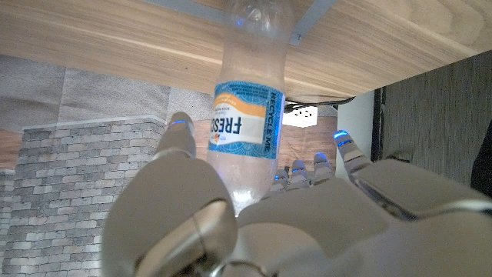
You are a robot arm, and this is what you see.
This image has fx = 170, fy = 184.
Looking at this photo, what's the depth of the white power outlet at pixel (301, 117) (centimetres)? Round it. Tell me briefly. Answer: Close to 45 centimetres.
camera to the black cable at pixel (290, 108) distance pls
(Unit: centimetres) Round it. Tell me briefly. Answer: Depth: 41 centimetres.
